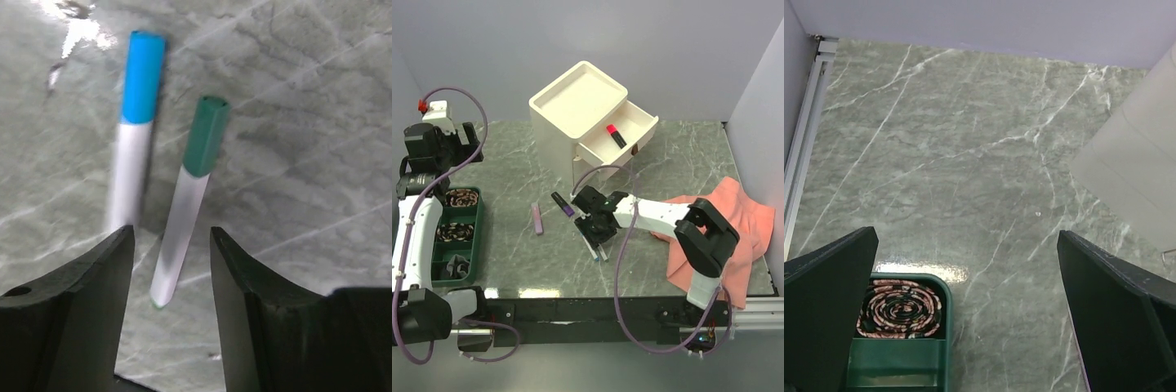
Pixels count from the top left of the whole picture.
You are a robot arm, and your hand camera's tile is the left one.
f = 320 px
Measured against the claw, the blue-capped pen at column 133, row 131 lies left.
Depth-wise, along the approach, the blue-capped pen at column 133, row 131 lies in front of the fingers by 16 mm.
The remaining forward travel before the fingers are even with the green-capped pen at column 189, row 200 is 7 mm.
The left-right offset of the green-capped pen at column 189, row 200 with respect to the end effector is 8 mm right.
